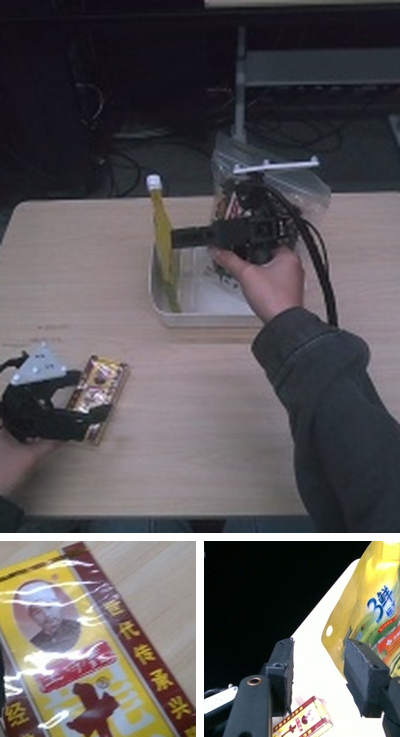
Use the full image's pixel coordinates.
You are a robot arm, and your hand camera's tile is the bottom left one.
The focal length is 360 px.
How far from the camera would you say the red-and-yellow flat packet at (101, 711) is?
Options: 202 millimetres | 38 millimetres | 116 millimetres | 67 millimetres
116 millimetres

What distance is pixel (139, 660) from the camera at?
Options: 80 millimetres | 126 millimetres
126 millimetres

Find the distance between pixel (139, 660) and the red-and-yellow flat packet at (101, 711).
23 millimetres

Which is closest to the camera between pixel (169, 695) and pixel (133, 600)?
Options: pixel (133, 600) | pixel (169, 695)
pixel (169, 695)

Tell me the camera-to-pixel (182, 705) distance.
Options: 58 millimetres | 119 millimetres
119 millimetres

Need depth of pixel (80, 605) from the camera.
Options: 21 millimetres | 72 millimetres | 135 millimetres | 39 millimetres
135 millimetres

